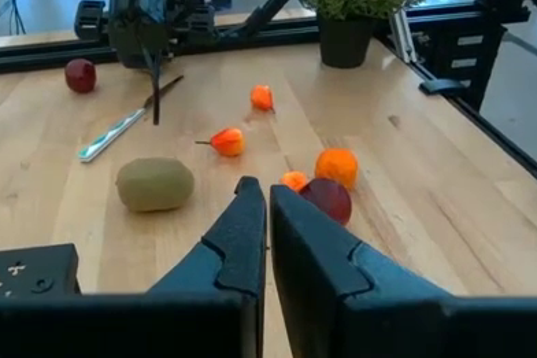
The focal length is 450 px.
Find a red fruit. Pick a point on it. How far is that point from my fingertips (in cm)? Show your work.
Where the fingertips would meet: pixel (262, 200), depth ≈ 11.0 cm
Red fruit: pixel (80, 77), depth ≈ 61.5 cm
Ahead = object depth - fingertip depth = 61.5 - 11.0 = 50.5 cm
Right of the fingertips ≈ -20.6 cm
Down from the fingertips ≈ -8.2 cm
Total distance = √(ahead² + right² + down²) = √(50.5² + (-20.6)² + (-8.2)²) = 55.2 cm
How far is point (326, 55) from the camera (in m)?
0.654
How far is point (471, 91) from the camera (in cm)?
82.1
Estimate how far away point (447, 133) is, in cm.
49.9
